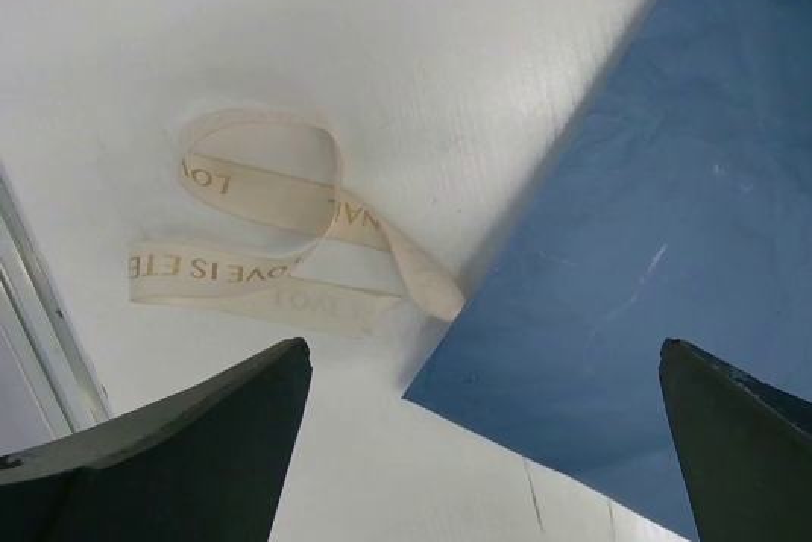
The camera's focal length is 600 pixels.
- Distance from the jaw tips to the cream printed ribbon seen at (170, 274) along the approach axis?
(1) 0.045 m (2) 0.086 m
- 2
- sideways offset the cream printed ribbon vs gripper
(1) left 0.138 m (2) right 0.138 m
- 1
